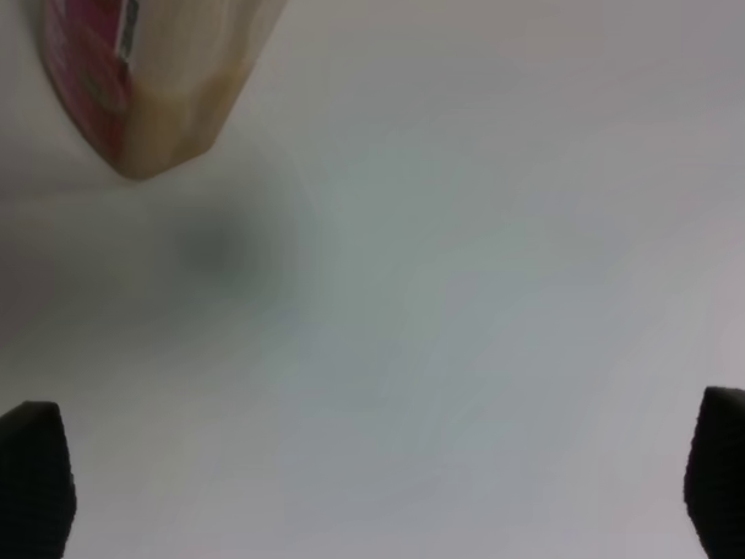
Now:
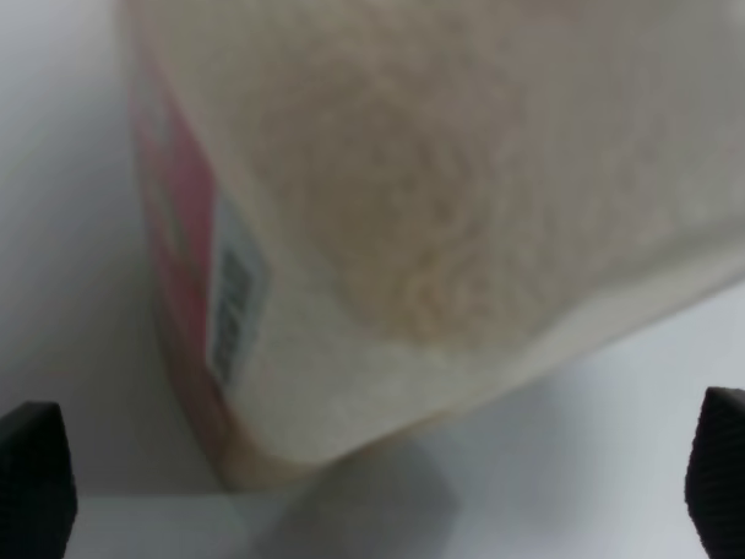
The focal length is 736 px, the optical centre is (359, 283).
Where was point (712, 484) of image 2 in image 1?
on the gripper
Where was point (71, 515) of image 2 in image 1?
on the gripper
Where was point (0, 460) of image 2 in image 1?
on the gripper
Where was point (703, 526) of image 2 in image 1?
on the gripper
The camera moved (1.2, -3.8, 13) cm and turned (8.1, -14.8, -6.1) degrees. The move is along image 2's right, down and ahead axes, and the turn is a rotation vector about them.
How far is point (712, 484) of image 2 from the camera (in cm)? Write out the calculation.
Same point in image 1: it moves with the camera, so can't triangulate
Depth ≈ 11.6 cm
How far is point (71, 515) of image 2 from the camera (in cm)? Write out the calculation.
Same point in image 1: it moves with the camera, so can't triangulate
Depth ≈ 12.0 cm
